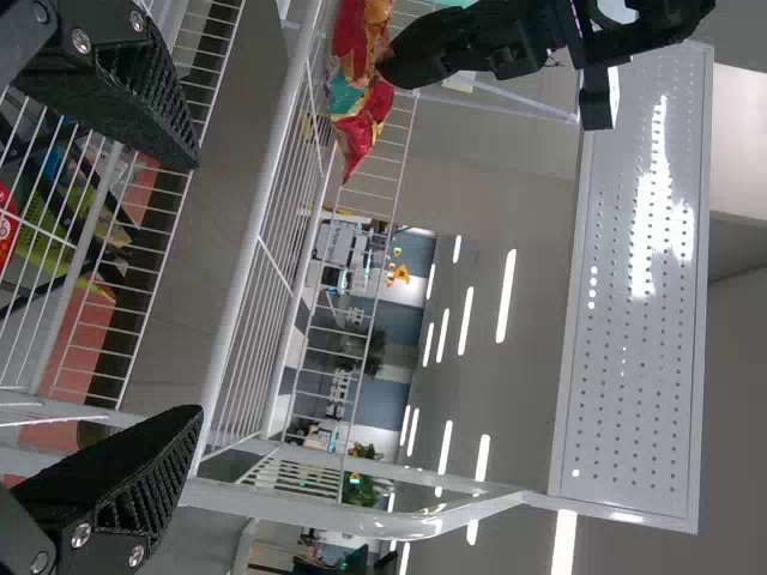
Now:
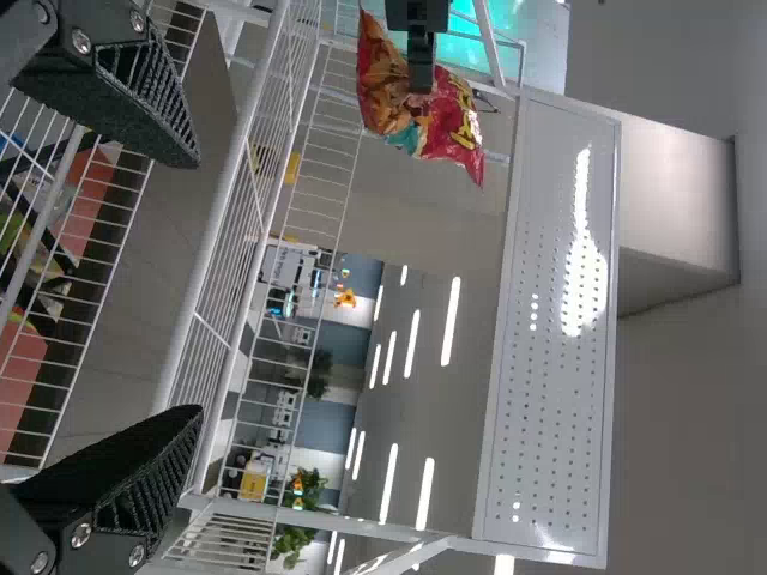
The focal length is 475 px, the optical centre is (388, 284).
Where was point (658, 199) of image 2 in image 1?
[742, 154]
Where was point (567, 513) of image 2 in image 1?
[653, 472]
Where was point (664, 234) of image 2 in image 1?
[748, 192]
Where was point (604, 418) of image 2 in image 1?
[694, 373]
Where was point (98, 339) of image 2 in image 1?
[165, 288]
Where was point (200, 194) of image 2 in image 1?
[258, 153]
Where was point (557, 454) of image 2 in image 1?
[641, 410]
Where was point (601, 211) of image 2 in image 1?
[689, 147]
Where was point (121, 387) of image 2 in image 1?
[188, 340]
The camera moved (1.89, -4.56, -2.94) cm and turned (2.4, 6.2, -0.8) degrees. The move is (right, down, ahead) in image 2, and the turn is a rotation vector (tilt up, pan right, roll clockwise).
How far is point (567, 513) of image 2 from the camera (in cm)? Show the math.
Same point in image 1: (653, 472)
Lens distortion: small
Without the rotation = (653, 472) rotated by (-2.4, -6.2, 0.8) degrees = (590, 488)
Shift in y = 488 − 513 = -25 px
Pixels from centre = 488 − 284 = 204 px
Depth = (focal length × move down − pixels from centre × move ahead) ÷ shift = (475 × (-4.56) − 204 × (-2.94)) ÷ (-25) = (-2166 − (-599.76)) ÷ (-25) = -1566.24 ÷ (-25) = 62.6 cm
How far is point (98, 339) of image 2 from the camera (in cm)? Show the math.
Same point in image 1: (165, 288)
Lens distortion: small
Without the rotation = (165, 288) rotated by (-2.4, -6.2, 0.8) degrees = (98, 305)
Shift in y = 305 − 339 = -34 px
Pixels from centre = 305 − 284 = 21 px
Depth = (focal length × move down − pixels from centre × move ahead) ÷ shift = (475 × (-4.56) − 21 × (-2.94)) ÷ (-34) = (-2166 − (-61.74)) ÷ (-34) = -2104.26 ÷ (-34) = 61.9 cm
